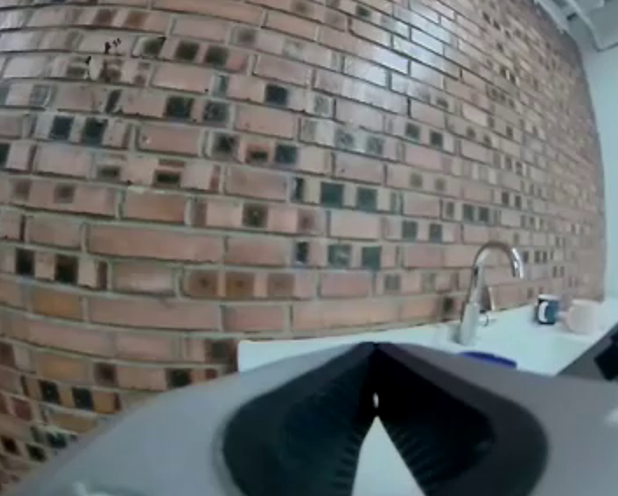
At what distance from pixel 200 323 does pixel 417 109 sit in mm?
649

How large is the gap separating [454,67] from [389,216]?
50.3 cm

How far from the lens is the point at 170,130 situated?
1.375 feet

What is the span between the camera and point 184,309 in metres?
0.449

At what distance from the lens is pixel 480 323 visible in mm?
538

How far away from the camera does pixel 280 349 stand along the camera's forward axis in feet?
1.564

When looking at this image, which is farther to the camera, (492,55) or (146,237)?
(492,55)

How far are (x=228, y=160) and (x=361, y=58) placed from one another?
37.6 cm

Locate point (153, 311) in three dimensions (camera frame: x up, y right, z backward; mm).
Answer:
(-110, -267, -434)

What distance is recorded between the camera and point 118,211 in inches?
16.06

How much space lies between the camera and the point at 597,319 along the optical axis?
0.470 m

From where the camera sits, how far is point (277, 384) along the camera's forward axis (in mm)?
79

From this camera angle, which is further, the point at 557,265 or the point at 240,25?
the point at 557,265

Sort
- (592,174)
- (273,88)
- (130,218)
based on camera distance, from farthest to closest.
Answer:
1. (592,174)
2. (273,88)
3. (130,218)

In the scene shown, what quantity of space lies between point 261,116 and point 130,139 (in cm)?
23.6

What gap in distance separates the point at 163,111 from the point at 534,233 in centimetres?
108.2

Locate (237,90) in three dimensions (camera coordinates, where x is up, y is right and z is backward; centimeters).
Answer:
(28.7, -14.3, -44.1)

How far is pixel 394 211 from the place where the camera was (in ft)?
1.777

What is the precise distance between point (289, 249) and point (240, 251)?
0.087m

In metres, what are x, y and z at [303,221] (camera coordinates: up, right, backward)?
(0.049, -0.010, -0.493)

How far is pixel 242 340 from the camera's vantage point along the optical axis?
0.477 meters

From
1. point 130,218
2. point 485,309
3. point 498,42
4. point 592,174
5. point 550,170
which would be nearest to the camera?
point 130,218

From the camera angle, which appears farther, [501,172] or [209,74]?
[501,172]
